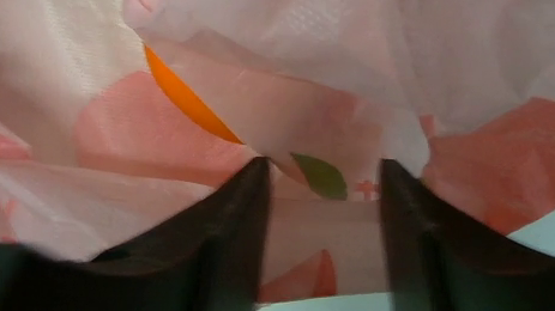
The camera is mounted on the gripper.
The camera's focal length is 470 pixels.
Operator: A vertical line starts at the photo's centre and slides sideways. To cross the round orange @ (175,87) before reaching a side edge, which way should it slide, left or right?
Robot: Left.
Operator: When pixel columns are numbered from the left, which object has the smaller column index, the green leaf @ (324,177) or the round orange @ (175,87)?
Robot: The round orange.
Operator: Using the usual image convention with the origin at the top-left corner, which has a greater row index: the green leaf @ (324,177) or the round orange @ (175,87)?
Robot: The green leaf.
